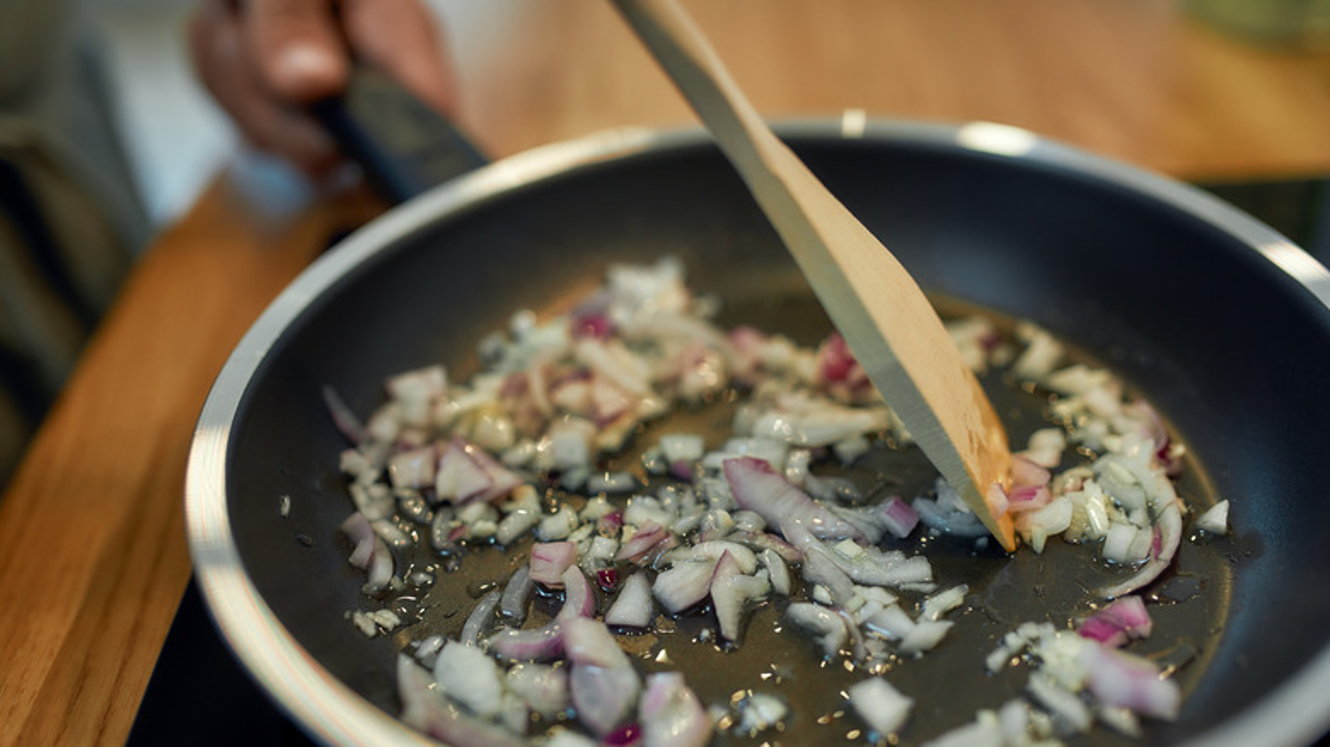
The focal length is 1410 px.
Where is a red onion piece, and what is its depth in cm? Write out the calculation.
Pixel: (781, 500)
Opposite edges: (722, 466), (861, 538)
Apparent size = √((861 − 722)² + (538 − 466)²) = 157 px
Actual size ≈ 3.7 cm
Distance = focal length × actual size ÷ apparent size = 1410 × 3.7 ÷ 157 = 33.2 cm
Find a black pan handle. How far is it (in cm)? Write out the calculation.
Pixel: (396, 137)
Opposite edges: (326, 99), (459, 174)
Apparent size = √((459 − 326)² + (174 − 99)²) = 153 px
Actual size ≈ 4.5 cm
Distance = focal length × actual size ÷ apparent size = 1410 × 4.5 ÷ 153 = 41.5 cm
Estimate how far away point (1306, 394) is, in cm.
33.0
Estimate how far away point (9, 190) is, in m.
0.434
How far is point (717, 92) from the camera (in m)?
0.312
